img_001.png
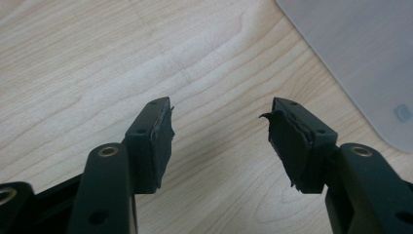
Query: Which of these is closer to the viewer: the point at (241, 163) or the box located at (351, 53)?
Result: The point at (241, 163).
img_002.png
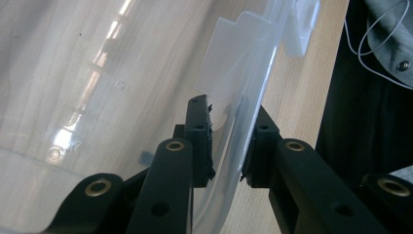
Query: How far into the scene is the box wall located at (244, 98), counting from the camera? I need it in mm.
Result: 73 millimetres.
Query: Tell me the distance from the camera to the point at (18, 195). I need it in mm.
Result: 141 millimetres.
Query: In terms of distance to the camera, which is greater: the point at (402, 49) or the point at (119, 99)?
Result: The point at (402, 49).
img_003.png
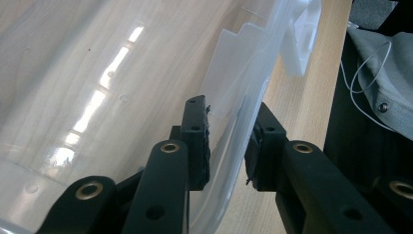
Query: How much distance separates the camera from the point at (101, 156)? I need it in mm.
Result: 152 millimetres.
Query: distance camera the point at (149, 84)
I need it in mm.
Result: 175 millimetres.
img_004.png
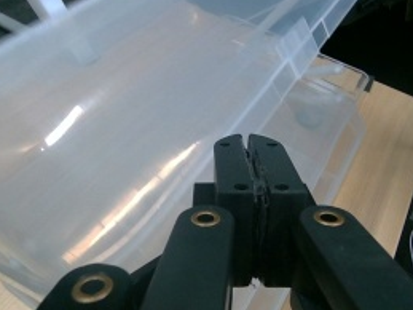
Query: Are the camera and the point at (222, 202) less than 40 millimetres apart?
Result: No.
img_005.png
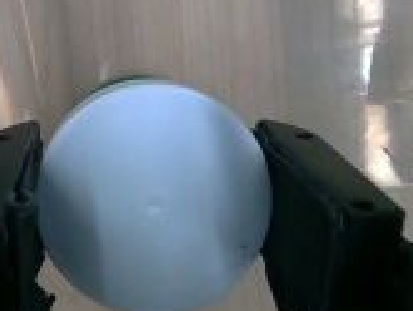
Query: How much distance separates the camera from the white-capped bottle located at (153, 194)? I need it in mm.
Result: 90 millimetres.
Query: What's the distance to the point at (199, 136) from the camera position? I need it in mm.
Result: 92 millimetres.
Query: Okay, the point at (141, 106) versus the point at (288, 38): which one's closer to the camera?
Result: The point at (141, 106).
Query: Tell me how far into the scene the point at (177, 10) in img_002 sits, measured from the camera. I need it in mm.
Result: 184 millimetres.
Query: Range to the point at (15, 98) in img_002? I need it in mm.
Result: 150 millimetres.
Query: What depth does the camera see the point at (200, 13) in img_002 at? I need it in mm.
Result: 187 millimetres.
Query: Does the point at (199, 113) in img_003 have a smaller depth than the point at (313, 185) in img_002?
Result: No.
